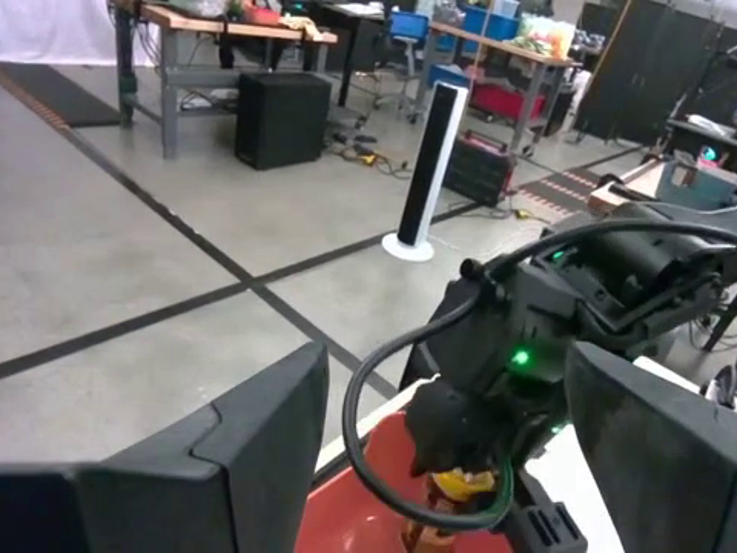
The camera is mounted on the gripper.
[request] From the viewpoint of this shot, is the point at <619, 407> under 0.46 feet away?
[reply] Yes.
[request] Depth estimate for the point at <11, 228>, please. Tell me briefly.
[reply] Somewhere near 8 feet.
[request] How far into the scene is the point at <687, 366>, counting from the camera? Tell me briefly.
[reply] 7 feet, roughly.
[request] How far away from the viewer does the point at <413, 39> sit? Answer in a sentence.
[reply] It's about 16 feet away.
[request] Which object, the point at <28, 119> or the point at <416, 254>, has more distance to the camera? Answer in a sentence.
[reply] My answer is the point at <28, 119>.
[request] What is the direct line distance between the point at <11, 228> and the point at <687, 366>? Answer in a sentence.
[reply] It comes to 10 feet.
